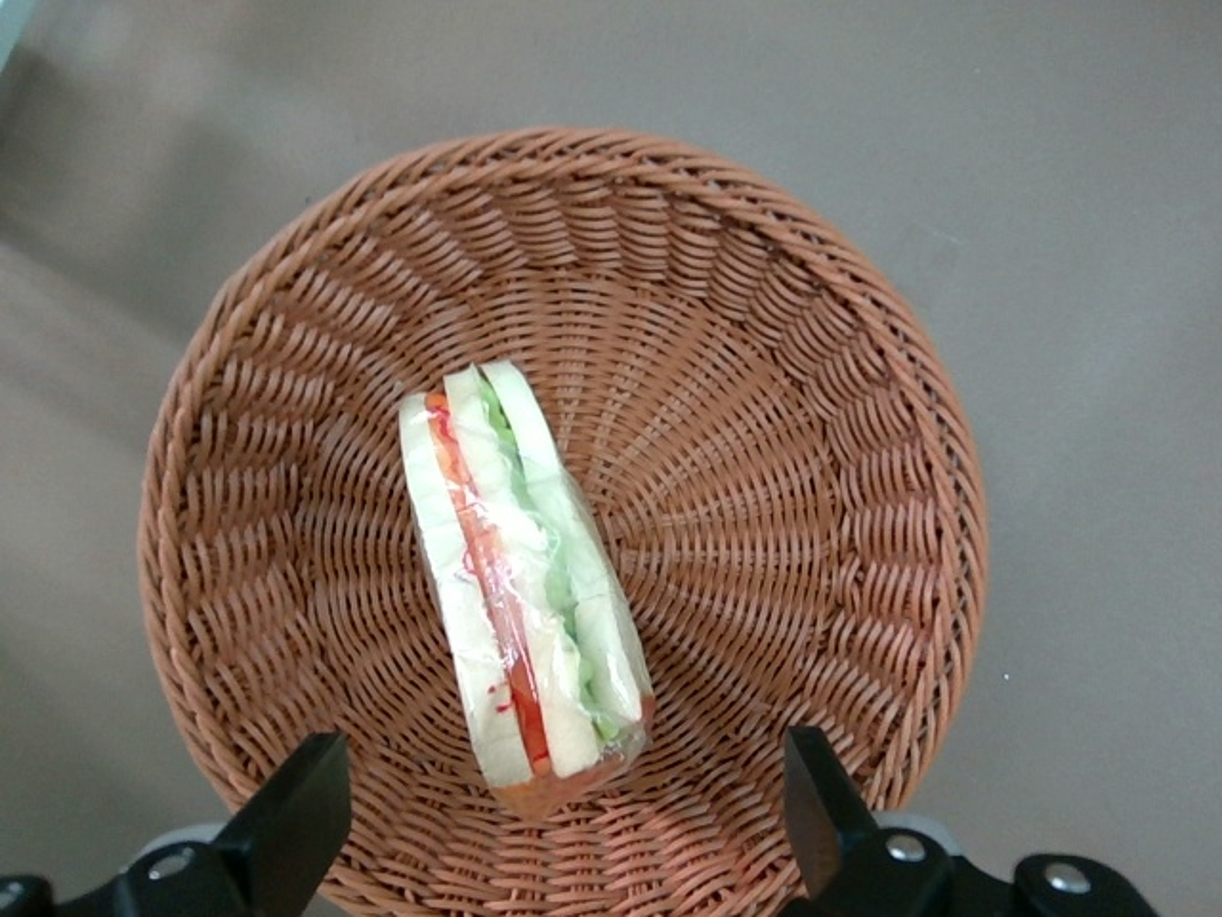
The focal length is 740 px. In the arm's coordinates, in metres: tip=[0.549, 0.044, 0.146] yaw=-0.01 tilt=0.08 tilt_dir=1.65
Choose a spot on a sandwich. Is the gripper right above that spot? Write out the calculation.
Sandwich: pixel (516, 593)
Spot straight below the gripper: (571, 654)
Error right in the image ≈ -0.017 m
Error up in the image ≈ 0.013 m
Image right, in the arm's axes = (cos(yaw), sin(yaw)) = (cos(-0.01), sin(-0.01)) = (1.000, -0.010)
Image up, in the arm's axes = (-sin(yaw), cos(yaw)) = (0.010, 1.000)
Move = error right × image right + error up × image up = -0.017 × (1.000, -0.010) + 0.013 × (0.010, 1.000) = (-0.017, 0.013) m
New position = tip + move = (0.549, 0.044) + (-0.017, 0.013) = (0.532, 0.057) m
Length of the move = √((-0.017)² + 0.013²) = 0.021 m
Lined up (within 0.02 m)? 0.021 ≥ 0.02, so no
